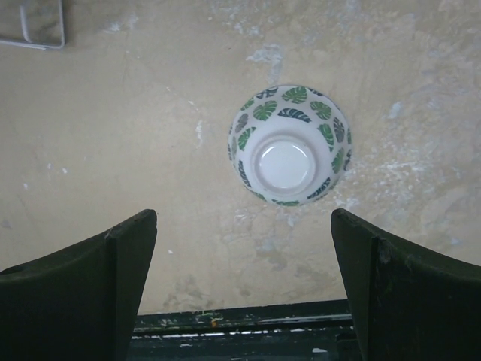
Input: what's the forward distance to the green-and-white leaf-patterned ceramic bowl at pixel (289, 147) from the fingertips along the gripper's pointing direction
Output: 3.7 in
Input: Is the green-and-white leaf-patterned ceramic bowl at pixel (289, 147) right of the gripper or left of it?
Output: Right
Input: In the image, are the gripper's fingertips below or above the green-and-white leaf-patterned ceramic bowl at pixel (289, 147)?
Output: Below
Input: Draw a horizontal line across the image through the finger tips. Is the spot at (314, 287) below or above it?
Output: Below
